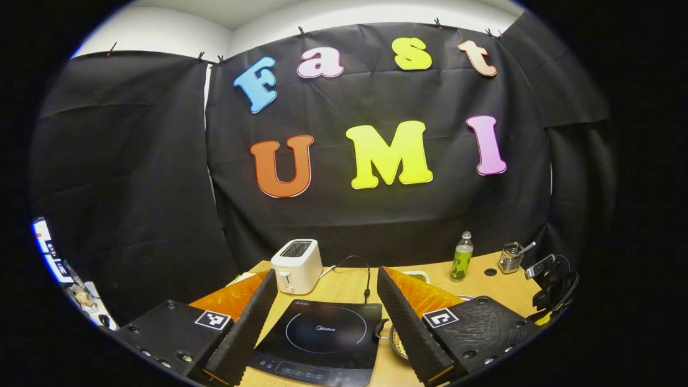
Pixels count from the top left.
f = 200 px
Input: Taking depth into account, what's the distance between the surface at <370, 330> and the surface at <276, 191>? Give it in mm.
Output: 692 millimeters.
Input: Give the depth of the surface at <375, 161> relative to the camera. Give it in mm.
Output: 757 millimeters.
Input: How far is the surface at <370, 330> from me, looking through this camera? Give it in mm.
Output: 350 millimeters.
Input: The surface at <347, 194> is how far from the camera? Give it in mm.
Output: 787 millimeters.
